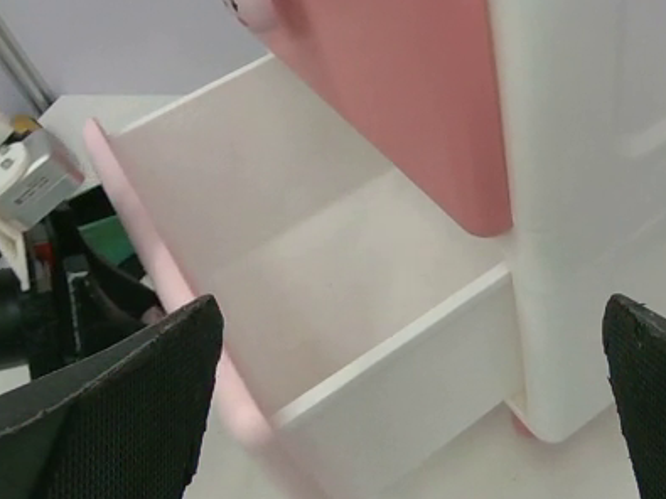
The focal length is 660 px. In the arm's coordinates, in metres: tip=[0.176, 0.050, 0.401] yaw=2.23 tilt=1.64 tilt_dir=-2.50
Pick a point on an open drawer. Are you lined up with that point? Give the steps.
Open drawer: pixel (336, 284)
Going straight down, the gripper lands: below the picture
Gap right in the picture: about -0.122 m
Gap up in the picture: about 0.268 m
Picture right, in the arm's axes = (cos(yaw), sin(yaw)) = (cos(2.23), sin(2.23)) = (-0.612, 0.790)
Picture up, in the arm's axes = (-sin(yaw), cos(yaw)) = (-0.790, -0.612)
Move = gap right * picture right + gap up * picture up = -0.122 * (-0.612, 0.790) + 0.268 * (-0.790, -0.612) = (-0.137, -0.260) m
Target = tip + move = (0.176, 0.050) + (-0.137, -0.260) = (0.039, -0.210) m
Length of the move = sqrt((-0.137)^2 + (-0.260)^2) = 0.294 m
Lined up (within 0.02 m)? 0.294 >= 0.02, so no
